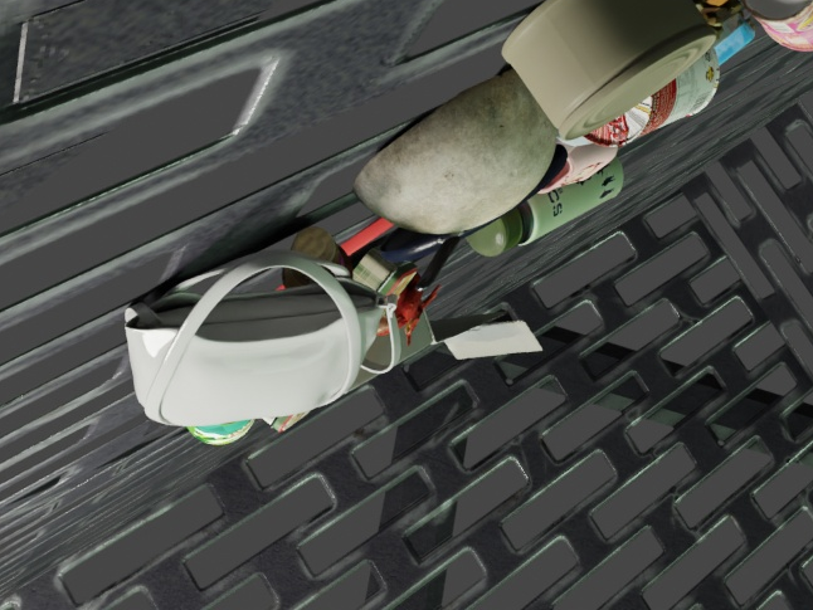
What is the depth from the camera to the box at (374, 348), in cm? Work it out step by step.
Edge pixels: (300, 232), (300, 420)
Real span across the line of sight ≈ 19.3 cm
Span in pixels = 420 − 232 = 188 px
Focal length ≈ 1150 px
Distance from the camera = focal length × real span ÷ span in pixels = 1150 × 19.3 ÷ 188 = 118.1 cm
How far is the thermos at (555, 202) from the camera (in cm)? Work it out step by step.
Edge pixels: (472, 251), (623, 169)
Real span across the line of sight ≈ 20.5 cm
Span in pixels = √((623 − 472)² + (251 − 169)²) = 172 px
Distance from the camera = focal length × real span ÷ span in pixels = 1150 × 20.5 ÷ 172 = 137.1 cm
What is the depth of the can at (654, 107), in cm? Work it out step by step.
Edge pixels: (595, 144), (720, 59)
Real span across the line of sight ≈ 12.5 cm
Span in pixels = √((720 − 595)² + (144 − 59)²) = 151 px
Distance from the camera = focal length × real span ÷ span in pixels = 1150 × 12.5 ÷ 151 = 95.2 cm
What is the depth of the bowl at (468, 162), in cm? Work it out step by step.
Edge pixels: (375, 215), (536, 102)
Real span across the line of sight ≈ 15.2 cm
Span in pixels = √((536 − 375)² + (215 − 102)²) = 197 px
Distance from the camera = focal length × real span ÷ span in pixels = 1150 × 15.2 ÷ 197 = 88.7 cm
